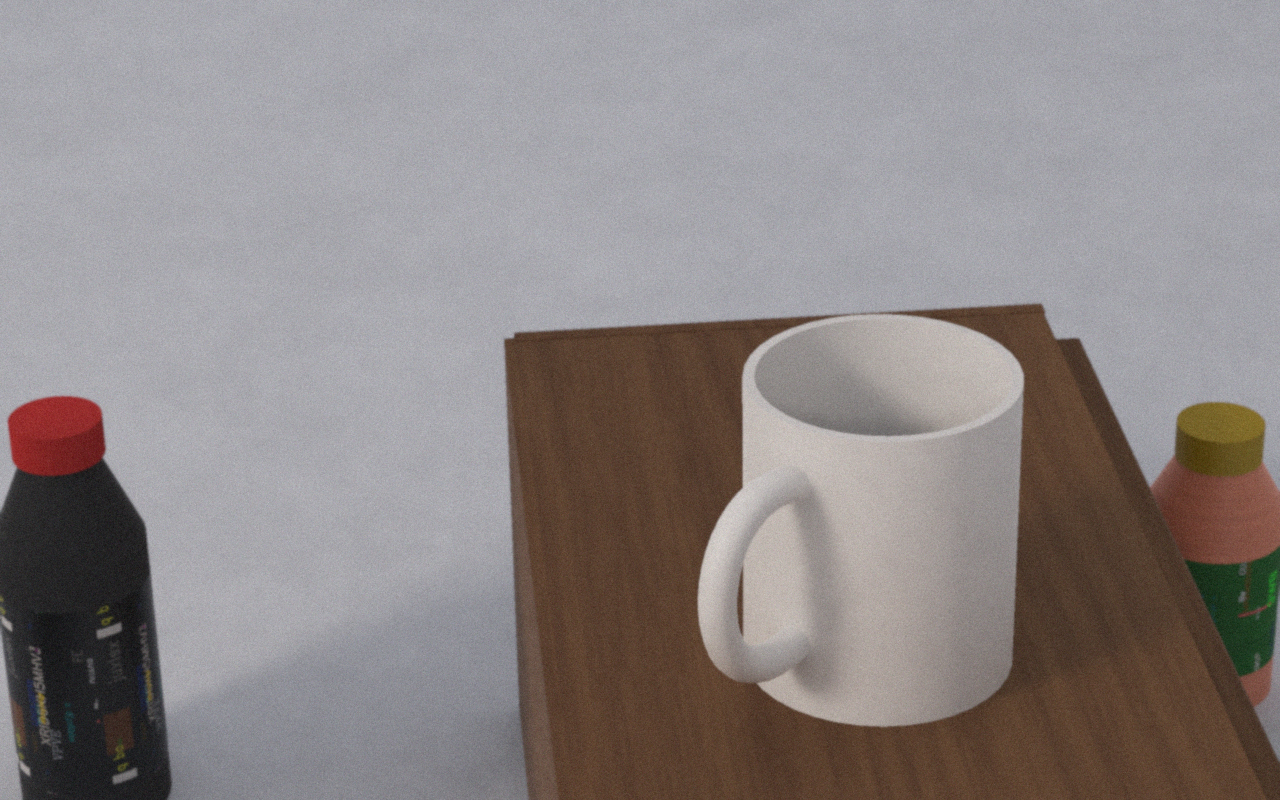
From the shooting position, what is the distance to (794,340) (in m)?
0.888

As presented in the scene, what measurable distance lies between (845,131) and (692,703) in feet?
2.498

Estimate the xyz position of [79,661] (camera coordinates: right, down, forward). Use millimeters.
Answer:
(-181, 85, 1055)

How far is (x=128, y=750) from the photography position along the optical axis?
1.077m

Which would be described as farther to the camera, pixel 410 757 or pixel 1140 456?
pixel 1140 456

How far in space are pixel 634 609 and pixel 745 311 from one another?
0.515 metres

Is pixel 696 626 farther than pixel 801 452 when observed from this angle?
Yes

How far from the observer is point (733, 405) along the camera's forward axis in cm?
103.7

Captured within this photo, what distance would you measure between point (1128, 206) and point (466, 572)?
1.443 ft

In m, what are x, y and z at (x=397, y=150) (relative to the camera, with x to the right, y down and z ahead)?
(-0.119, -0.122, 1.597)

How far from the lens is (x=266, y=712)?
1150mm

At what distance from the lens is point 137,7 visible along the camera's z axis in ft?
5.839

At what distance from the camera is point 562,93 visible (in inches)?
65.29

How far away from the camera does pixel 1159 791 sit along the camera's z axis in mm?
841

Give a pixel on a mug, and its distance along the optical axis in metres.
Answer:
(871, 522), 0.842 metres

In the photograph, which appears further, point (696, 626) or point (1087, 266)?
point (1087, 266)

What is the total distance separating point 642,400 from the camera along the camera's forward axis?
1.041 metres

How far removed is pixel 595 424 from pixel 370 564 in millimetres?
238
